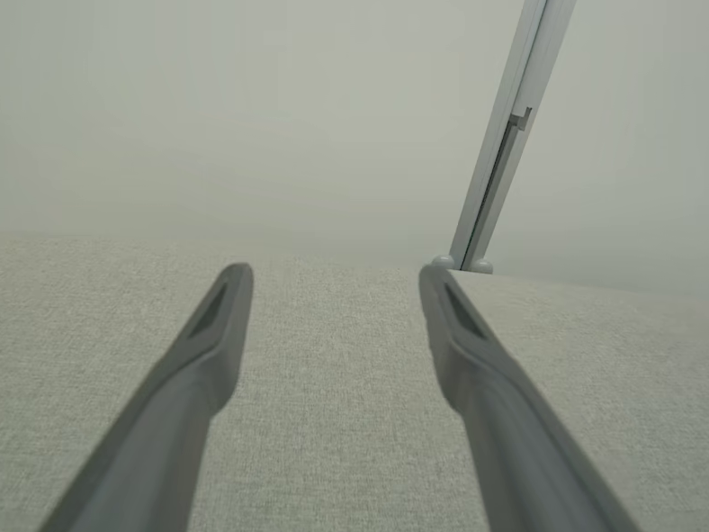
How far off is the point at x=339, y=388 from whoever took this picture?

277 millimetres

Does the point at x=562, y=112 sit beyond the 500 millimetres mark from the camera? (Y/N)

Y

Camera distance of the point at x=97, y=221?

711 millimetres

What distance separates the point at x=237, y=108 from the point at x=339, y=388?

499 millimetres

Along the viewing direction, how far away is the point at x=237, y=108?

635 millimetres

